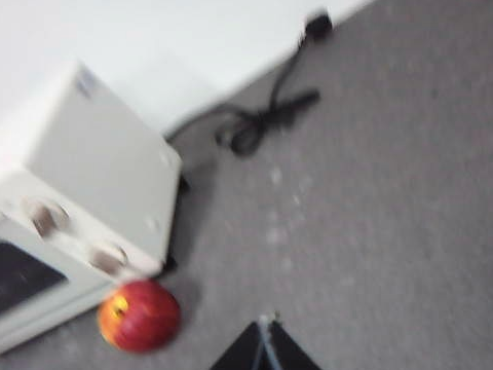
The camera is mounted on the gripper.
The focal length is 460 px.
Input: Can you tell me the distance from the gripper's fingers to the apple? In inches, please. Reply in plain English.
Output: 12.9in from the fingertips.
